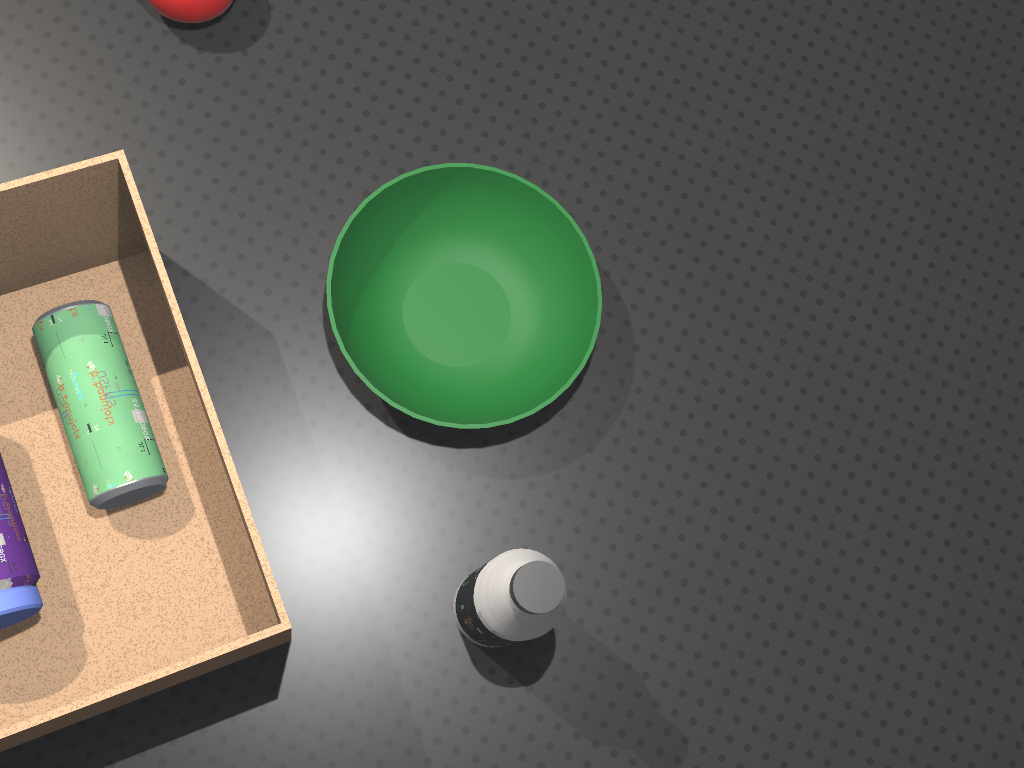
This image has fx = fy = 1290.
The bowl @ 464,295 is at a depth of 95 cm.
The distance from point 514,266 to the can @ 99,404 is 31 cm.
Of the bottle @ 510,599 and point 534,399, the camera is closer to the bottle @ 510,599.
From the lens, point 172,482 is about 89 cm away.
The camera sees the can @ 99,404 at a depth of 84 cm.
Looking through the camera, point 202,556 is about 88 cm away.
